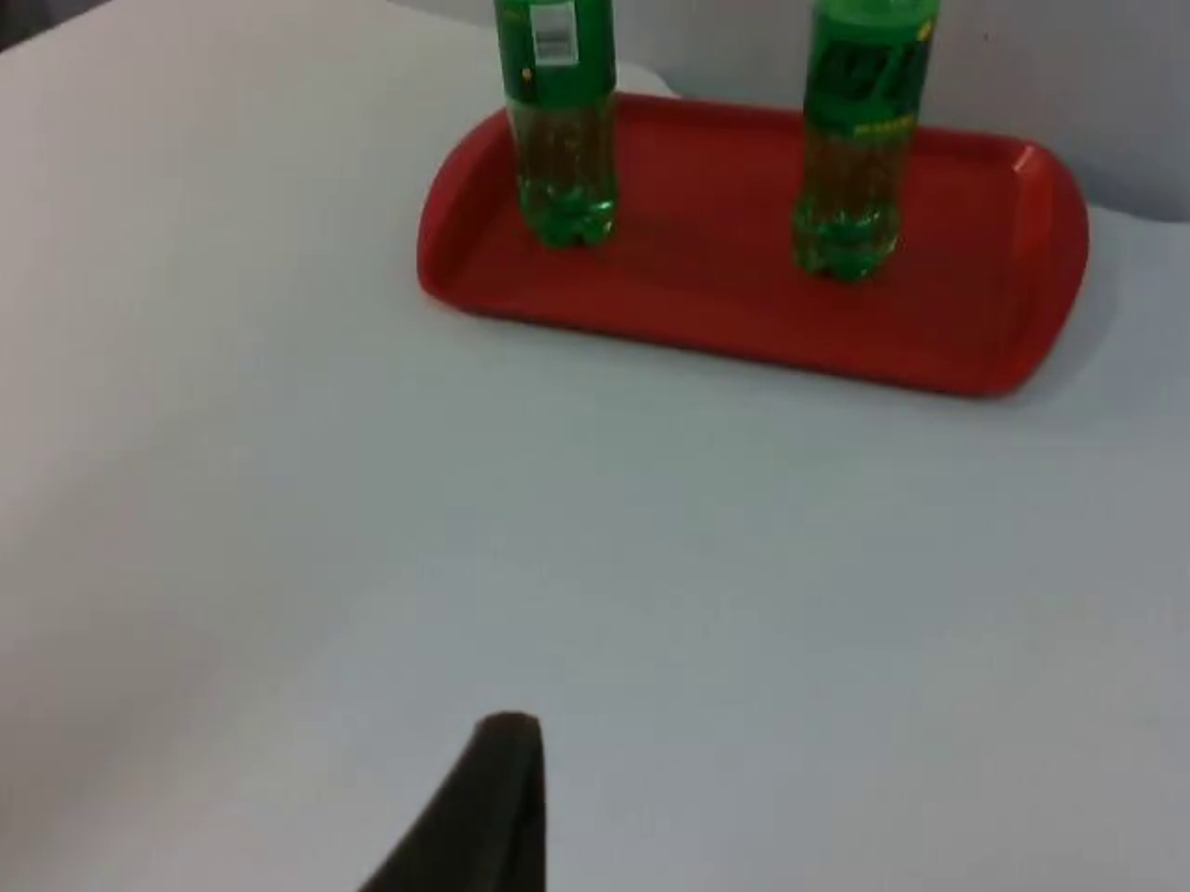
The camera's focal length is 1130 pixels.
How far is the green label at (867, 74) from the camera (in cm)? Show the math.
Actual size ≈ 5.8 cm
Endpoints: (811, 67), (924, 82)
Apparent size = √((924 − 811)² + (82 − 67)²) = 114 px
Depth = focal length × actual size / apparent size = 1130 × 5.8 / 114 = 57.5 cm
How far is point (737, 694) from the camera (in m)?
0.48
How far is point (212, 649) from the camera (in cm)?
50.4
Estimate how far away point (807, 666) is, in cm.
48.5
